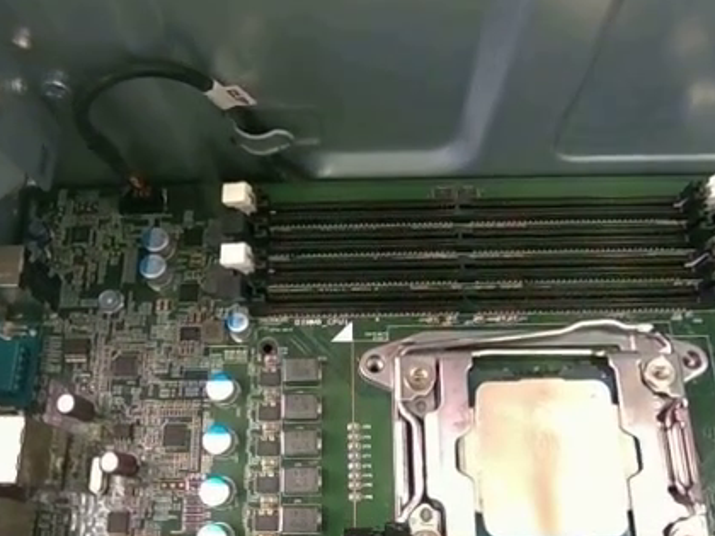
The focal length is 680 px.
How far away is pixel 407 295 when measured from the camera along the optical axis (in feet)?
0.680

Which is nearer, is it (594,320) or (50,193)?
(594,320)

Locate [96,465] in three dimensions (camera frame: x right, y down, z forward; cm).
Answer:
(-7.4, 5.6, 18.8)

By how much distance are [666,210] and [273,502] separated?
0.150 meters

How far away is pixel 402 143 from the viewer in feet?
0.704

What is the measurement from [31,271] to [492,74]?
140 mm

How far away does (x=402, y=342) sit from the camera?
0.201 meters

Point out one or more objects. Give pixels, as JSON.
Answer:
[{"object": "wire lever", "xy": [514, 339]}]

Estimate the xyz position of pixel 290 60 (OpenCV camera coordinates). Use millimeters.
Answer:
(-17, -53, 176)

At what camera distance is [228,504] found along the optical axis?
0.183 meters

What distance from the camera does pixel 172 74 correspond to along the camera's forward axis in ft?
0.566

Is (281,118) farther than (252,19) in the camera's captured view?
Yes

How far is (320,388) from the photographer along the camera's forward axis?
0.198 meters

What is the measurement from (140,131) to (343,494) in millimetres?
118

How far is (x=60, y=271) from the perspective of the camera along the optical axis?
0.694 ft

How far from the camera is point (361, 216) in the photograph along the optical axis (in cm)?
21.6

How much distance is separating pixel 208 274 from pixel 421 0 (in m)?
0.103

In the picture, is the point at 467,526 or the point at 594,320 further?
the point at 594,320
